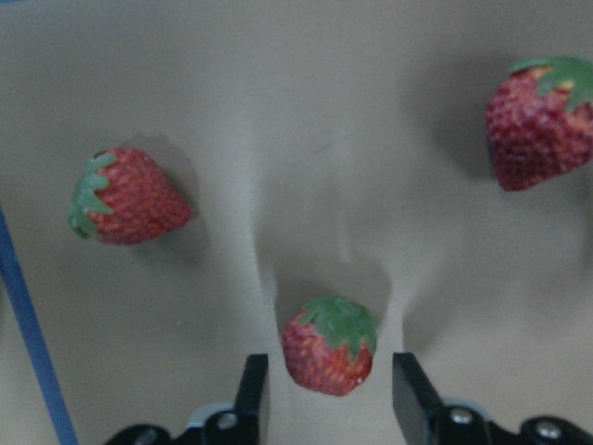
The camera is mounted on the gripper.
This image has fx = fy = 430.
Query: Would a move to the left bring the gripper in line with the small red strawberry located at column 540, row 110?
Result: No
